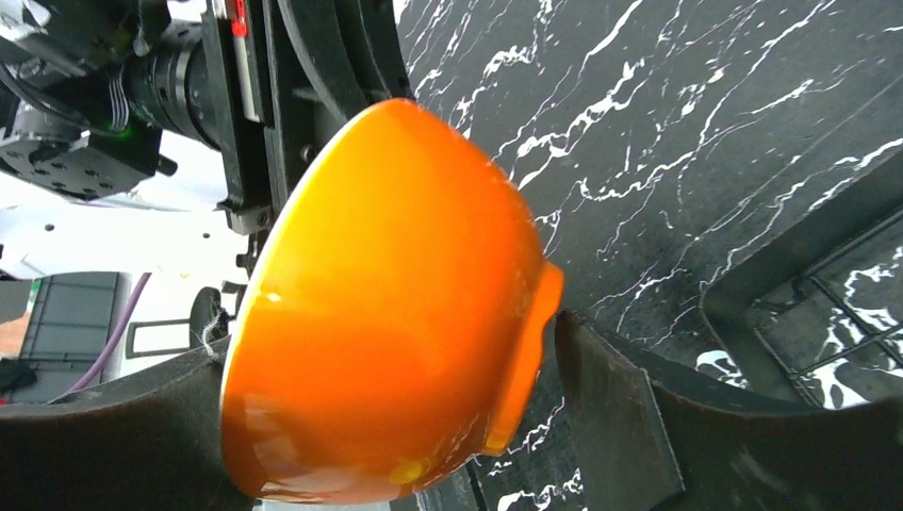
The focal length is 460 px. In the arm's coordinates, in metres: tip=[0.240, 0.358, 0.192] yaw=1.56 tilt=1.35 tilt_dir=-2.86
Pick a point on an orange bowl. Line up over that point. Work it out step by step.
Orange bowl: at (403, 297)
Spot straight below the gripper: (686, 355)
Error right in the picture ~ 0.042 m (measured in the arm's xy plane; from this camera angle, the point appears left of the landing spot)
Error up in the picture ~ -0.009 m (measured in the arm's xy plane; from this camera angle, the point appears above the landing spot)
Picture right, in the arm's axes = (cos(yaw), sin(yaw)) = (cos(1.56), sin(1.56)) = (0.011, 1.000)
Picture up, in the arm's axes = (-sin(yaw), cos(yaw)) = (-1.000, 0.011)
Move = error right * picture right + error up * picture up = 0.042 * (0.011, 1.000) + (-0.009) * (-1.000, 0.011) = (0.009, 0.042) m
New position = tip + move = (0.240, 0.358) + (0.009, 0.042) = (0.249, 0.400) m
Distance to move = sqrt(0.009**2 + 0.042**2) = 0.043 m
Lined up before the move (within 0.02 m)? 0.043 >= 0.02, so no
